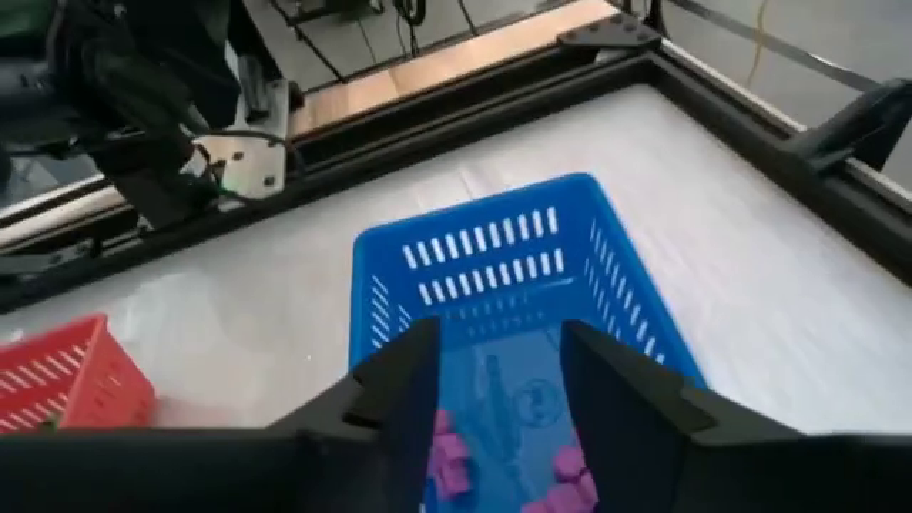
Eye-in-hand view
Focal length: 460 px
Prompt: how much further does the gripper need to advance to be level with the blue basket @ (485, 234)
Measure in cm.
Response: 12

